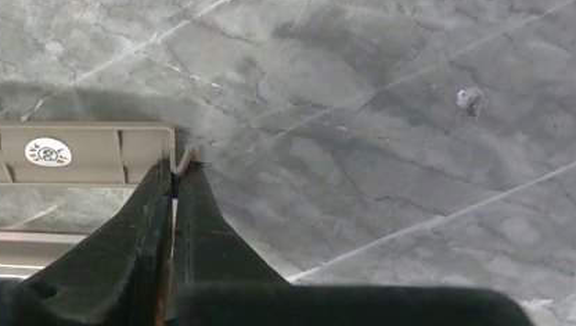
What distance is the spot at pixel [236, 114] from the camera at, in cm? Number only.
14
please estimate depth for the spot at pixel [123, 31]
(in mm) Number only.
133
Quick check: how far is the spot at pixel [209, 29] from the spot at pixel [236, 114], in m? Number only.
0.02
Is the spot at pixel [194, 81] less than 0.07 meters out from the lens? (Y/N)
N
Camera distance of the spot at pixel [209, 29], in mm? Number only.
133
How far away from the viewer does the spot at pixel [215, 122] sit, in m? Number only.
0.15
